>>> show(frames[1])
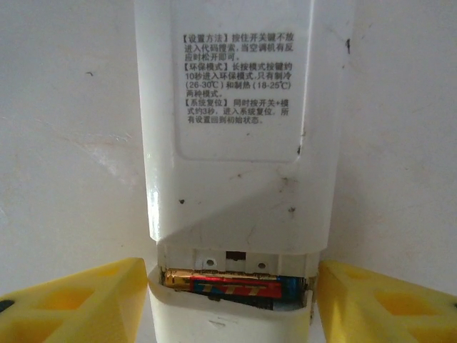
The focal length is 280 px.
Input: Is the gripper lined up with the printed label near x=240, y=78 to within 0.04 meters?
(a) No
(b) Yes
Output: (a) No
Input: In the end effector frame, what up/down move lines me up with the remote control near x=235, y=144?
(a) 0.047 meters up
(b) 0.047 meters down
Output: (a) 0.047 meters up
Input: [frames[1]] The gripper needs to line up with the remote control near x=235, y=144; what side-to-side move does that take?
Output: 0.001 meters to the right
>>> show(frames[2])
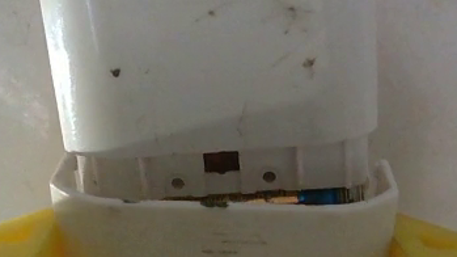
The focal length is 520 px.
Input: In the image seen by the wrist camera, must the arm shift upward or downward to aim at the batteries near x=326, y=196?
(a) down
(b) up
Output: (b) up
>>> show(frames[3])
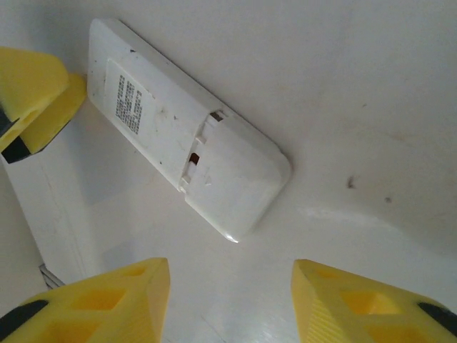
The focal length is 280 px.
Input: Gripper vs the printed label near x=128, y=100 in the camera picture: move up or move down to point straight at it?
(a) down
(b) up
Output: (b) up
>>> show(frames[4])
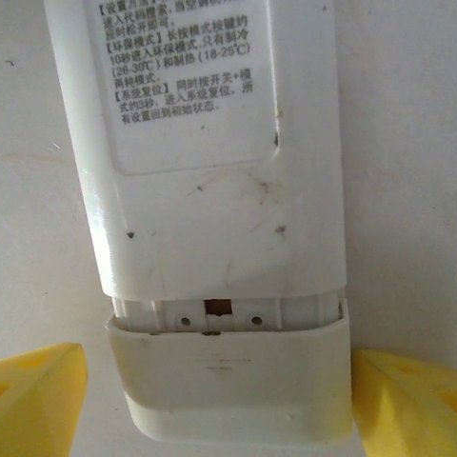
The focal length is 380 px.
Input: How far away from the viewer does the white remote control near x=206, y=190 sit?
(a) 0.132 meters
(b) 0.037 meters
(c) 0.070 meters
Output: (c) 0.070 meters
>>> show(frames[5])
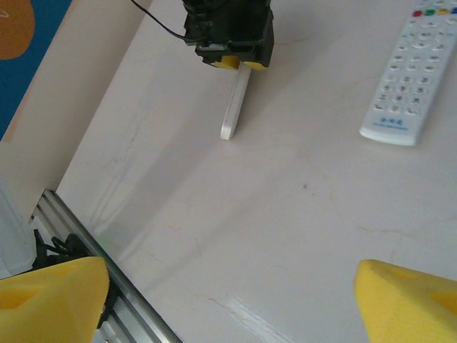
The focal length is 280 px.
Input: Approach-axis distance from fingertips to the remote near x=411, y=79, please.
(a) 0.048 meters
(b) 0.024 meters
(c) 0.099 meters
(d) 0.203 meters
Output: (d) 0.203 meters
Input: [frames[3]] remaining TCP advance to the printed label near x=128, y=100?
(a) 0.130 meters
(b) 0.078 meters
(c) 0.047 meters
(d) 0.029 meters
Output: (b) 0.078 meters
